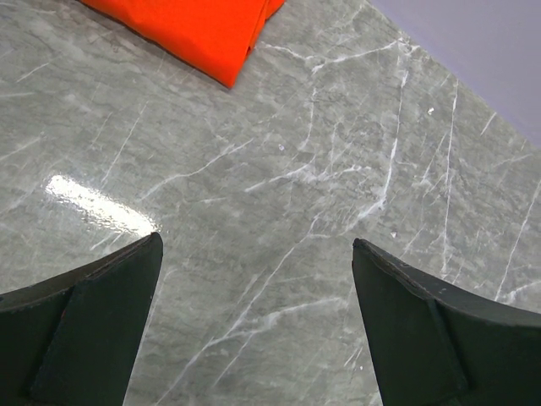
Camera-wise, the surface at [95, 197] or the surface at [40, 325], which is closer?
The surface at [40, 325]
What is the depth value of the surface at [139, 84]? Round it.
Approx. 0.31 m
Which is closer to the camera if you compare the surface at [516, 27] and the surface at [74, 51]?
The surface at [74, 51]
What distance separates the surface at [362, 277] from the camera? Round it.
Approx. 0.13 m
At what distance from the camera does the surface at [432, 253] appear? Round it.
Approx. 0.43 m
